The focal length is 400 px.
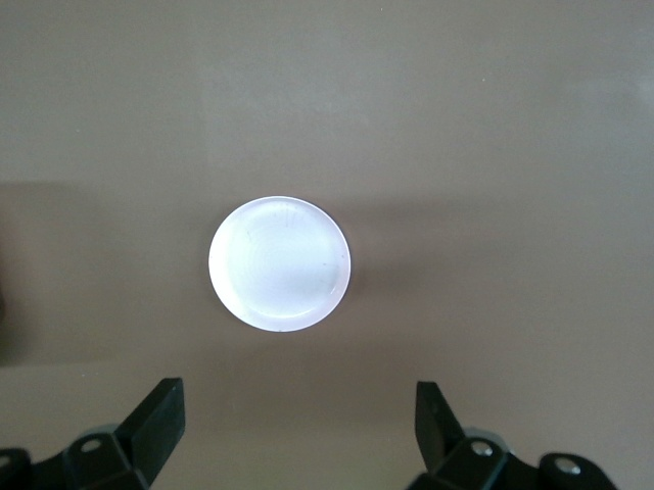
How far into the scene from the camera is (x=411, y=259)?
0.535 meters

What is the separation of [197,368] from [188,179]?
271 millimetres

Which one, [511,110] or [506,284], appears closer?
[511,110]

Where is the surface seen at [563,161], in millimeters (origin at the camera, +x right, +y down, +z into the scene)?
(302, -110, 506)

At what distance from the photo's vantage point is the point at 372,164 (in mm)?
504

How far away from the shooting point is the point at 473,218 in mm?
523

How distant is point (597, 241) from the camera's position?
0.532m

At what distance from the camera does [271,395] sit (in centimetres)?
58.3

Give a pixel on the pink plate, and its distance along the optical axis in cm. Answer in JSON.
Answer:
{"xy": [281, 263], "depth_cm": 53.2}

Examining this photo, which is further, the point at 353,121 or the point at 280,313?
the point at 280,313

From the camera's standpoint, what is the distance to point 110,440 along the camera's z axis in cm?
10.9

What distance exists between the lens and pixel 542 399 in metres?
0.591

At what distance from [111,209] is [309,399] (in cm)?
38.2

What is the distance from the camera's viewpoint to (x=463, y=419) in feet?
1.960

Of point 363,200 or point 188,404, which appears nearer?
point 363,200

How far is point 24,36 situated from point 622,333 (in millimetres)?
874

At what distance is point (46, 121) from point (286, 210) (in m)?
0.317

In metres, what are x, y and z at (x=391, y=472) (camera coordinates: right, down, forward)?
(0.098, 0.355, 0.618)
